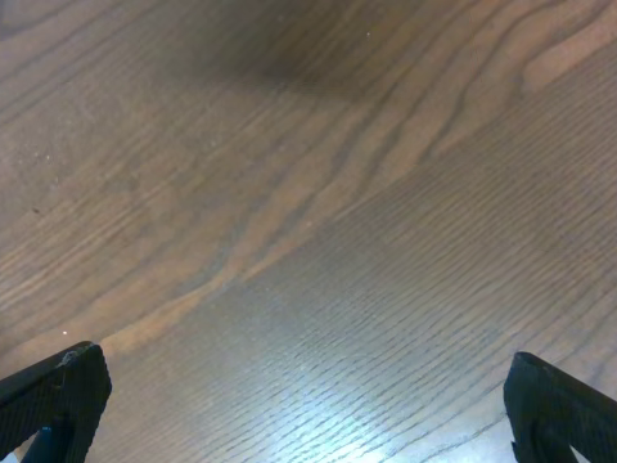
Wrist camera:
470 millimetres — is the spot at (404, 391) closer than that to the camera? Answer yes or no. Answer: yes
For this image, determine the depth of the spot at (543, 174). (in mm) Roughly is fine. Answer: 261
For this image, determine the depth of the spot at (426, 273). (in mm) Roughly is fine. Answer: 270
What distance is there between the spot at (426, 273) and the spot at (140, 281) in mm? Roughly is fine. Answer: 194
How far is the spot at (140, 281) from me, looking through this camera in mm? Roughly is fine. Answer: 290
